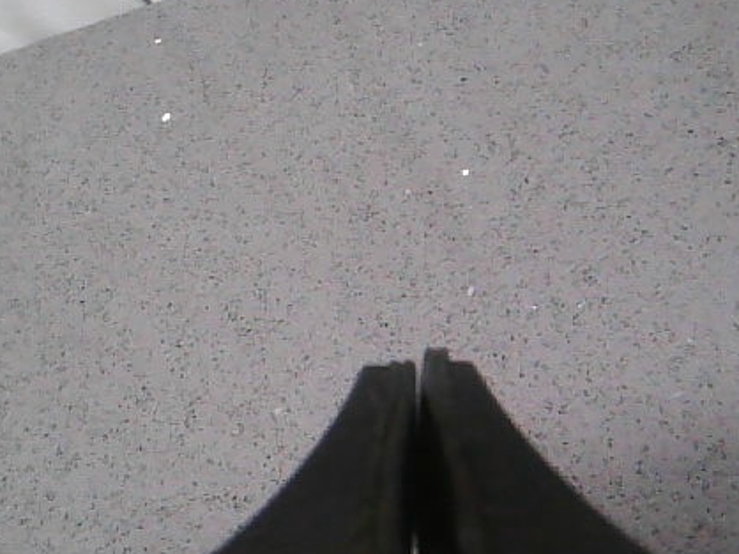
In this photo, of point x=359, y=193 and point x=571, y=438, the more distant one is point x=359, y=193.
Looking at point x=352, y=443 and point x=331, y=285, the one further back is point x=331, y=285.
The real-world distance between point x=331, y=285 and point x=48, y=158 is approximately 27.2 cm.
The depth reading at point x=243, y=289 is 51.5 cm.
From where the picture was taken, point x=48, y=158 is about 63.8 cm away.
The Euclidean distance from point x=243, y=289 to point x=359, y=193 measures 8.8 cm.
